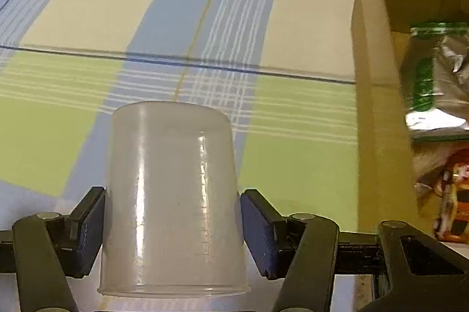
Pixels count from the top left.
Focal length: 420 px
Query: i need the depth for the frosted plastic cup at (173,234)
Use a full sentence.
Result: The distance from the camera to the frosted plastic cup at (173,234) is 12.1 cm.
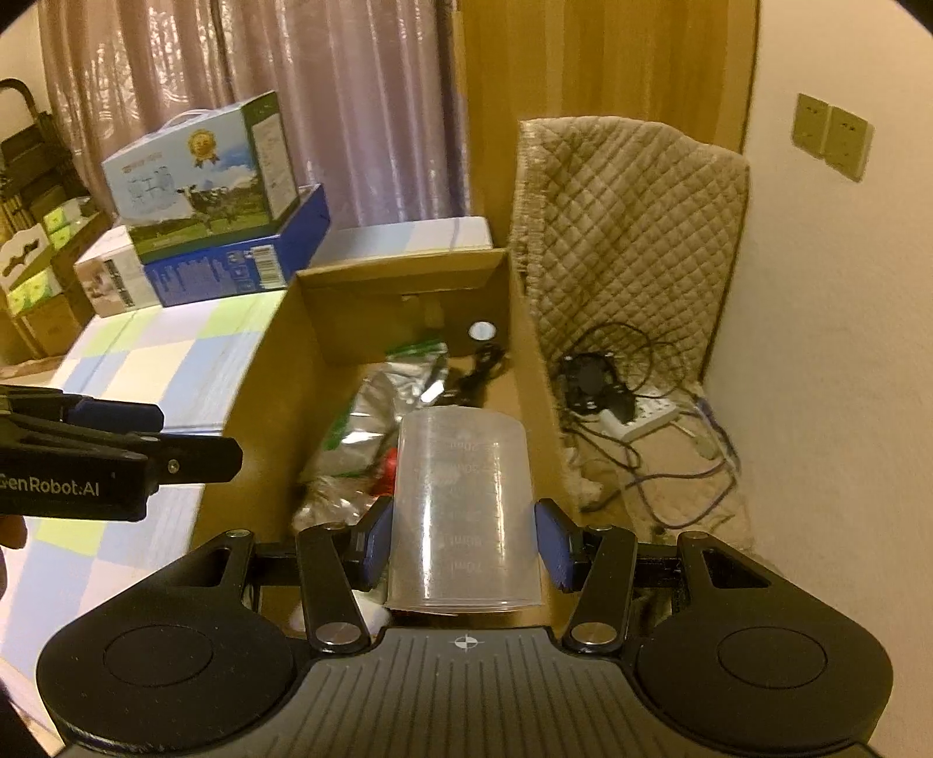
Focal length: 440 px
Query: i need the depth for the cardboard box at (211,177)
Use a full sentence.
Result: The distance from the camera to the cardboard box at (211,177) is 46.2 cm.
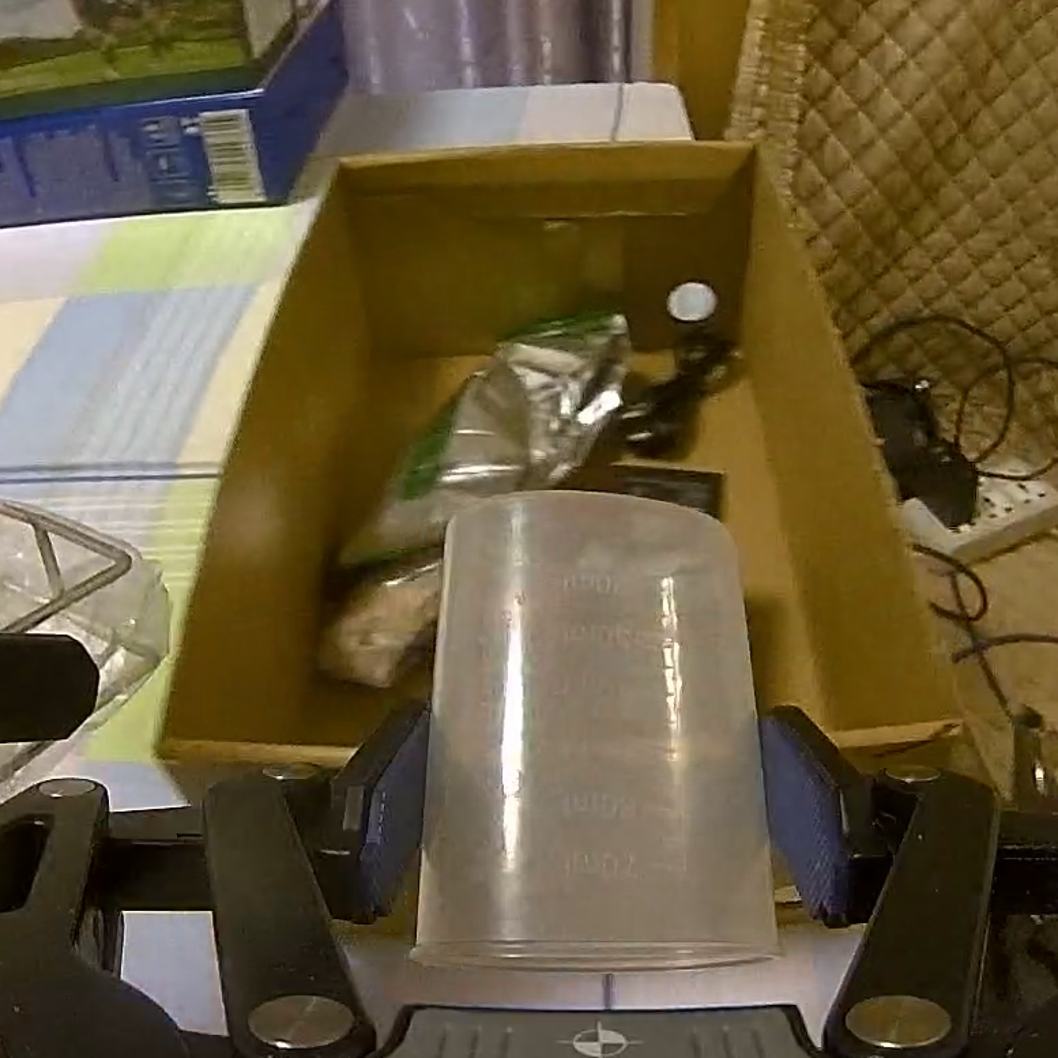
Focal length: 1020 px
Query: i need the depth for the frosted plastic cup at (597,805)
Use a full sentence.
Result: The distance from the camera to the frosted plastic cup at (597,805) is 12.2 cm.
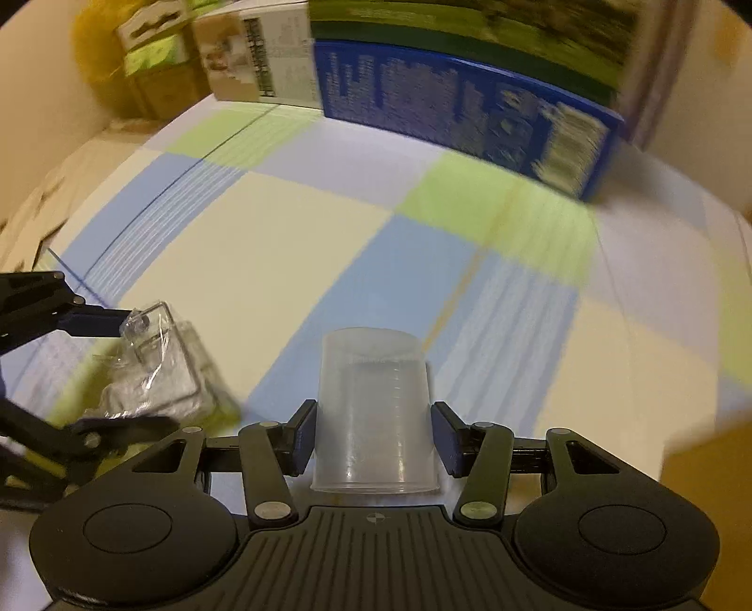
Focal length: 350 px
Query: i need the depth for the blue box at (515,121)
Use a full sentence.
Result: The distance from the camera to the blue box at (515,121) is 22.1 cm.
